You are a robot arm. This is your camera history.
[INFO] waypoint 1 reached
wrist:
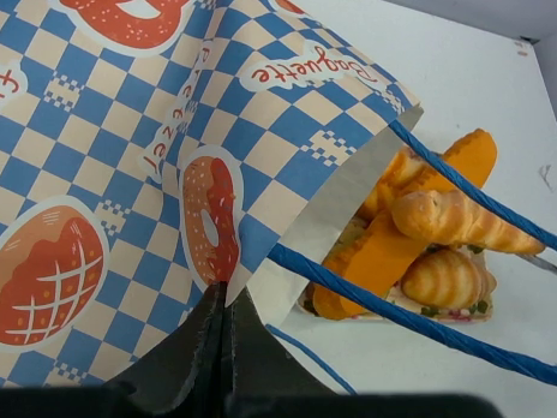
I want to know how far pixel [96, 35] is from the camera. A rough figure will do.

About 177 millimetres

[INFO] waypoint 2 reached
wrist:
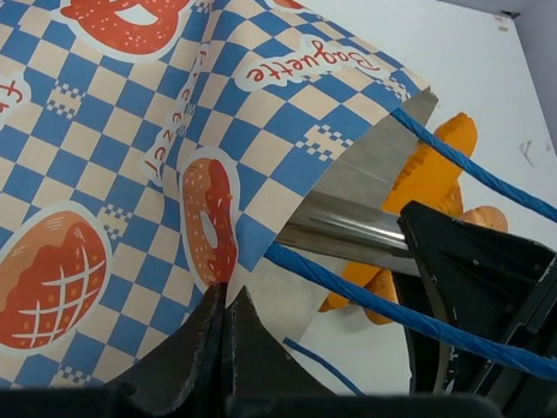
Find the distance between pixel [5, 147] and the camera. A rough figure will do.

About 161 millimetres

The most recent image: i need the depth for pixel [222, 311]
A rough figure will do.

About 116 millimetres

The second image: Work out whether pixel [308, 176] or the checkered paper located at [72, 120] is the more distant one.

The checkered paper located at [72, 120]

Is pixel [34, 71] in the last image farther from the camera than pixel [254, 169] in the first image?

Yes

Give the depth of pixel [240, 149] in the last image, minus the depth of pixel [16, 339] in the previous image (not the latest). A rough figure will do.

-26 millimetres

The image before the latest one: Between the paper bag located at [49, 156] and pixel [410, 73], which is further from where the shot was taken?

Pixel [410, 73]

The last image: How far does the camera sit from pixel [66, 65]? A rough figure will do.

About 169 millimetres

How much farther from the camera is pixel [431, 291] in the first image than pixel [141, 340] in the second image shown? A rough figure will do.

348 millimetres

